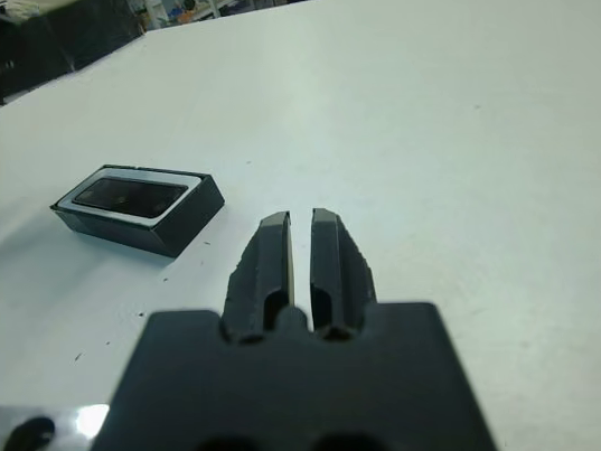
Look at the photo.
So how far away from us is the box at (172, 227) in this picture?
It's roughly 7.0 inches from the lens.
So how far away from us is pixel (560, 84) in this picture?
It's roughly 8.2 inches from the lens.
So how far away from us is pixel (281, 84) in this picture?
It's roughly 13.2 inches from the lens.
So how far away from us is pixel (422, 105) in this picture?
It's roughly 9.1 inches from the lens.
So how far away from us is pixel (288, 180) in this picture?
It's roughly 8.1 inches from the lens.
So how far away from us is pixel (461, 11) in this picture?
It's roughly 14.1 inches from the lens.
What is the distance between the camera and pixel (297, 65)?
Pixel (297, 65) sits about 14.4 inches away.
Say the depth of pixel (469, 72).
I'd estimate 9.9 inches.
